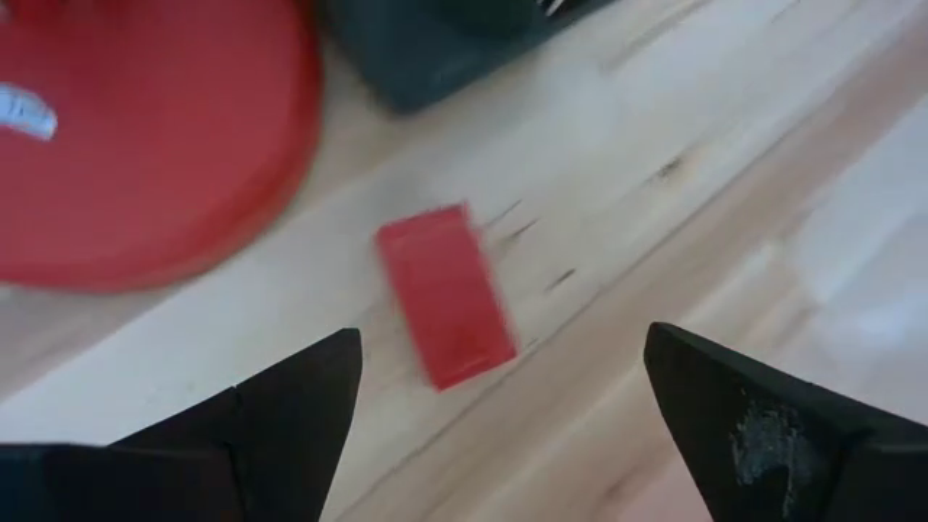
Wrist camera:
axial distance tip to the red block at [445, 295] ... 2.3 inches.
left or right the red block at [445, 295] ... Left.
